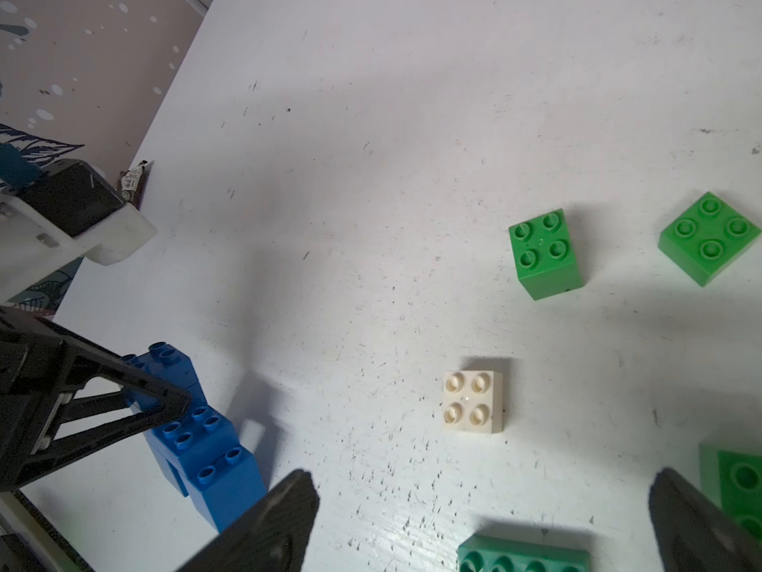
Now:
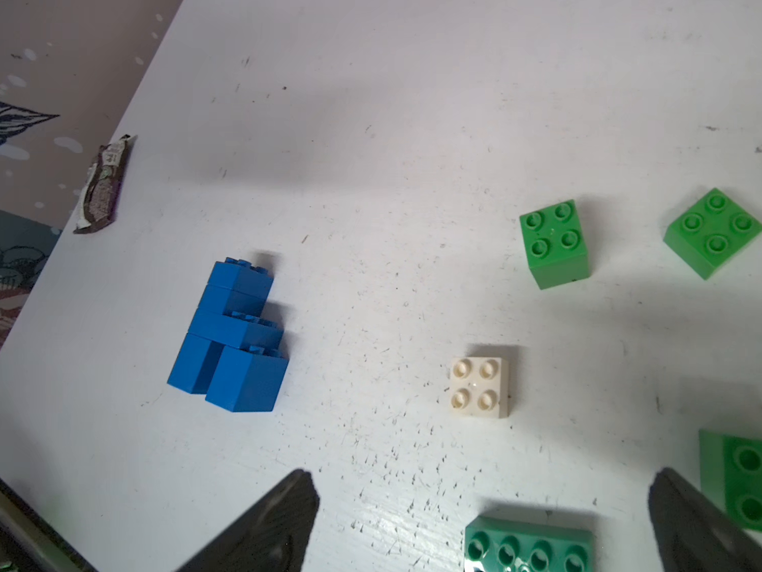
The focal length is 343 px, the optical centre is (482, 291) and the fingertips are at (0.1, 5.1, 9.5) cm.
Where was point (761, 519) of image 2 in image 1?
[760, 540]
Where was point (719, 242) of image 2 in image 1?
[713, 247]
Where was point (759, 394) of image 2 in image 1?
[761, 405]
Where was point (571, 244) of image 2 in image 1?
[560, 254]
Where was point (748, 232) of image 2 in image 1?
[743, 236]
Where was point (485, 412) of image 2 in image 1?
[478, 427]
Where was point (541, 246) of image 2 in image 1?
[529, 257]
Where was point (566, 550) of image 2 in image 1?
out of view
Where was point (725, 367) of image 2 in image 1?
[724, 377]
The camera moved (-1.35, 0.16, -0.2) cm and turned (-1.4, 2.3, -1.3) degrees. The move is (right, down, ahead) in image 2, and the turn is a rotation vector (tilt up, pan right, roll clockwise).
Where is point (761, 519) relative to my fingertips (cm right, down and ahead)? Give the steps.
Same point in image 1: (760, 540)
Lens distortion: small
With the camera's turn undone = (760, 540) rotated by (1.4, -2.3, 1.3) degrees = (728, 526)
Disparity in x = 728 - 761 = -33 px
Pixels from centre = 728 - 482 = 246 px
Depth = (focal length · move right - pixels from centre · move ahead) / disparity = (343 · (-1.35) - 246 · (-0.2)) / (-33) = (-463.05 - (-49.2)) / (-33) = -413.85 / (-33) = 12.5 cm
Right of the camera ≈ 10.2 cm
Down from the camera ≈ 7.8 cm
Offset = (right, down, depth) - fingertips = (10.2, 7.8, 12.5) - (0.1, 5.1, 9.5) = (10.1, 2.7, 3.0) cm
If I closed now, would that point be between the fingertips? no
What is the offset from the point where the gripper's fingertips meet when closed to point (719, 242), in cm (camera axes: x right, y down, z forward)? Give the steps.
Same point in image 1: (713, 247)
Lens distortion: small
With the camera's turn undone = (713, 247) rotated by (1.4, -2.3, 1.3) degrees = (695, 245)
Disparity in x = 695 - 719 = -24 px
Pixels from centre = 695 - 482 = 213 px
Depth = (focal length · move right - pixels from centre · move ahead) / disparity = (343 · (-1.35) - 213 · (-0.2)) / (-24) = (-463.05 - (-42.6)) / (-24) = -420.45 / (-24) = 17.5 cm
Right of the camera ≈ 12.1 cm
Down from the camera ≈ -2.3 cm
Offset = (right, down, depth) - fingertips = (12.1, -2.3, 17.5) - (0.1, 5.1, 9.5) = (12.0, -7.4, 8.0) cm
If I closed now, would that point be between the fingertips? no
